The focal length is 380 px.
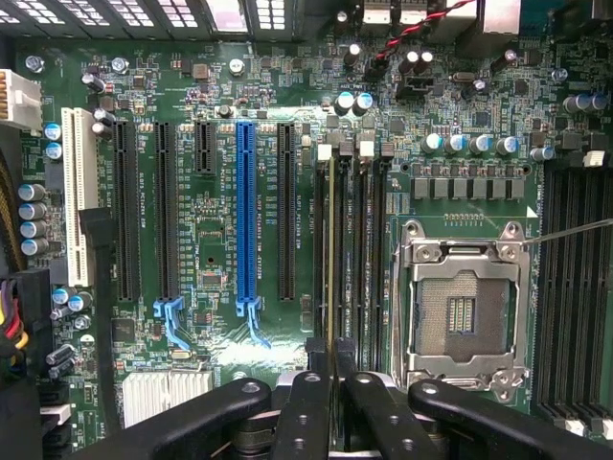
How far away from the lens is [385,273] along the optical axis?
0.203 metres

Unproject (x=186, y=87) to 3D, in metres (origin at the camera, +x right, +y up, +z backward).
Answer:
(-0.061, 0.075, -0.193)

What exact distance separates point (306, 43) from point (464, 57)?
0.273 feet

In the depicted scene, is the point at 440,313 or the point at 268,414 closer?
the point at 268,414

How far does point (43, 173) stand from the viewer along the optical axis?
0.631 ft

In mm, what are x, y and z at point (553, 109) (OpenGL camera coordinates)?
(134, 67, -201)

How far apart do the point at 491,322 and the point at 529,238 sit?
5.1cm

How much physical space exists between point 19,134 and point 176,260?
102 mm

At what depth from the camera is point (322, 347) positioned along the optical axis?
5.65 inches

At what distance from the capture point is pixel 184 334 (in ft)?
0.663

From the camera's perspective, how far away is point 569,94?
20.2 centimetres

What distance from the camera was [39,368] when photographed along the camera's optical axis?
0.617 feet

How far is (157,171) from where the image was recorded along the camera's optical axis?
0.626 ft

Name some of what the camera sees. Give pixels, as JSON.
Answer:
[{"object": "thin green ram stick", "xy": [331, 240]}]

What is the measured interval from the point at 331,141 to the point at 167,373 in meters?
0.151

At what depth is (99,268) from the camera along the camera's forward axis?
182 mm

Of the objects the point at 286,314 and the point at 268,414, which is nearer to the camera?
the point at 268,414
